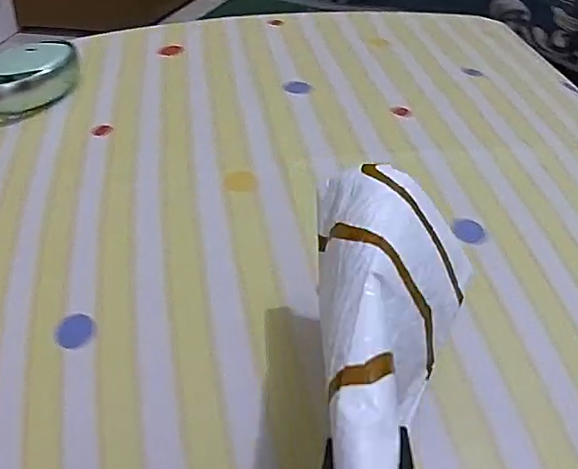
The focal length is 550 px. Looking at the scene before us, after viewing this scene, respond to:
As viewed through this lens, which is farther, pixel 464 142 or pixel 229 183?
pixel 464 142

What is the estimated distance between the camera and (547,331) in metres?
0.189

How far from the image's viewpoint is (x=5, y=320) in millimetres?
189

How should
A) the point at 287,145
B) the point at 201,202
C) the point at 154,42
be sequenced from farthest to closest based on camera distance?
the point at 154,42, the point at 287,145, the point at 201,202

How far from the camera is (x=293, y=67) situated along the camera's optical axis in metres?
0.330

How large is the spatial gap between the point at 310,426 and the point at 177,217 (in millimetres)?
108

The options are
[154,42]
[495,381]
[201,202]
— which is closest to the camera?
[495,381]

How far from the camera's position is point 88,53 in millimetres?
352

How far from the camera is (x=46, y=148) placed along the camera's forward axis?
270mm

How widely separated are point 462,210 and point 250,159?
0.329ft

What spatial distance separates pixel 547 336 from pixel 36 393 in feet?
0.607

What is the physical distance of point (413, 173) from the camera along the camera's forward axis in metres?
0.255

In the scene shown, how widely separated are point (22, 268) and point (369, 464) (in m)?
0.175

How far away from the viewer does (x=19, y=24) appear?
1421 millimetres

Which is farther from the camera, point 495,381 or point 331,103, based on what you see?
point 331,103

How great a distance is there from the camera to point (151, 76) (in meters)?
0.321

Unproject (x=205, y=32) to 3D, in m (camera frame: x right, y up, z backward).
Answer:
(-0.061, 0.143, -0.369)

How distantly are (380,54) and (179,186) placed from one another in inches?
7.14

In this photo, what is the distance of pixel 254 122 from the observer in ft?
0.930

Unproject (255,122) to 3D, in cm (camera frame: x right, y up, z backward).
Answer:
(-1.8, 5.9, -28.3)

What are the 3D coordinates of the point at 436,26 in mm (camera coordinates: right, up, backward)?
(109, 165, -399)

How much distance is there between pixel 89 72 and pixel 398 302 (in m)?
0.286

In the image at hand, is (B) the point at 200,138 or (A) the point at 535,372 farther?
(B) the point at 200,138
